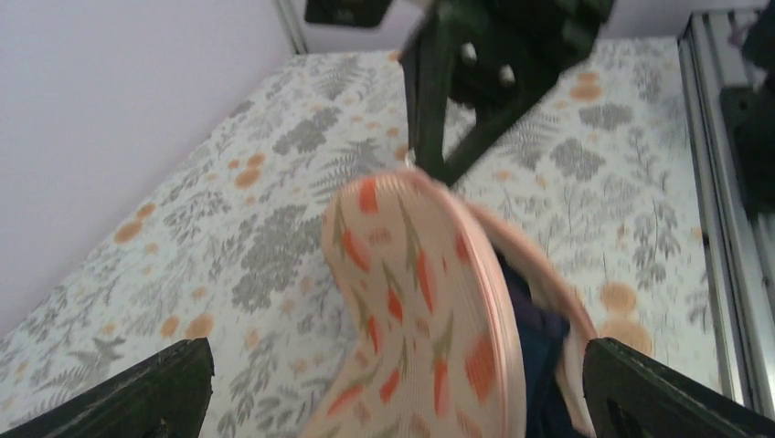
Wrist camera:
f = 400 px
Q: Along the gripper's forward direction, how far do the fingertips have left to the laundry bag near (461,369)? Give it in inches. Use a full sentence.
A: In the pointing direction, the distance still to close between the jaws and the laundry bag near (461,369) is 1.4 in.
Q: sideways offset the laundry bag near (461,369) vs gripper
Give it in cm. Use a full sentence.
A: Lining my fingers up with the laundry bag near (461,369) takes a sideways move of 2.4 cm right.
